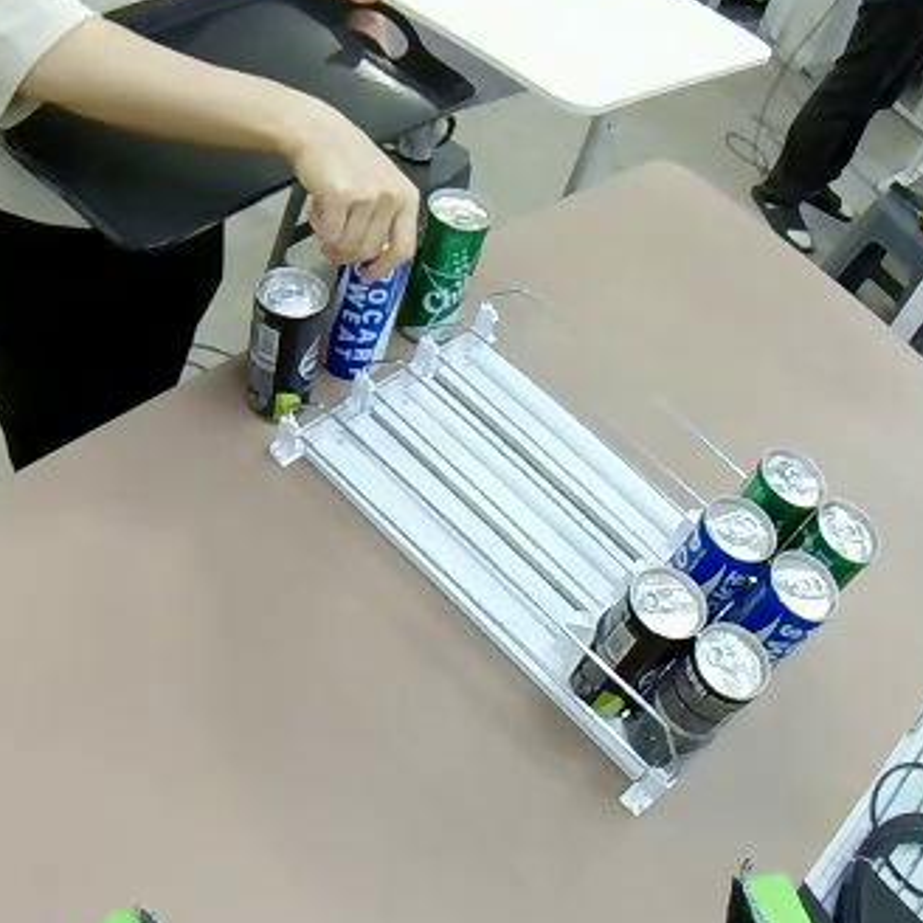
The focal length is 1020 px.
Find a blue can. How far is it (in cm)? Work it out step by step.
Pixel: (733, 538)
Endpoints: (695, 580), (763, 512)
Span in the image = sqrt((763 - 695)^2 + (580 - 512)^2) = 96 px
True span: about 6.3 cm
Distance = focal length * true span / span in the image = 1020 * 6.3 / 96 = 66.9 cm
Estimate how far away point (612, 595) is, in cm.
74.9
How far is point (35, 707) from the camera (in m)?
0.625
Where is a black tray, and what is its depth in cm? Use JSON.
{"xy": [271, 23], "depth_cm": 84.3}
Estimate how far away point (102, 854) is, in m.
0.588
